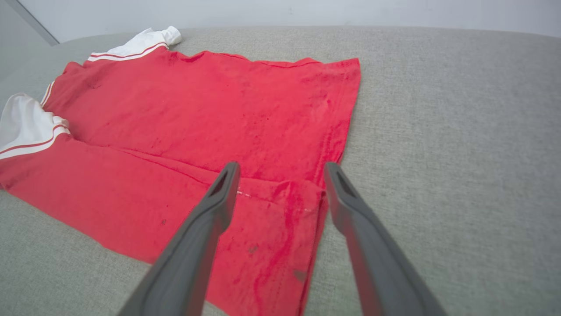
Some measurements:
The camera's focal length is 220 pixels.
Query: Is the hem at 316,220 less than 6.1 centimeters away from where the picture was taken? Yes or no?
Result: no
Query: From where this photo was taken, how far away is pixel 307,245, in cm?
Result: 14 centimeters
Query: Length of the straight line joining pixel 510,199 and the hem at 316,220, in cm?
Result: 14 centimeters
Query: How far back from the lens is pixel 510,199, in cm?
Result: 14 centimeters
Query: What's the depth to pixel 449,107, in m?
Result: 0.19 meters
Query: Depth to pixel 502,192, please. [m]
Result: 0.14 meters
